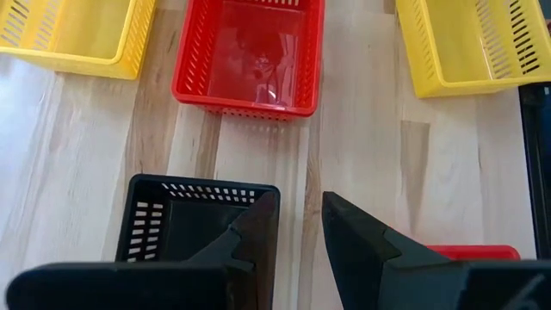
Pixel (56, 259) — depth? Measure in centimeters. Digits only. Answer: 24.3
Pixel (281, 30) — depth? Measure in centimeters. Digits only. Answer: 30.4
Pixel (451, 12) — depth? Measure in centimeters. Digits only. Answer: 32.7
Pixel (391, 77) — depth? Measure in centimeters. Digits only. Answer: 30.3
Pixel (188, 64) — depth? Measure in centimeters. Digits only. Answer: 23.5
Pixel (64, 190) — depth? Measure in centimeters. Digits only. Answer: 25.6
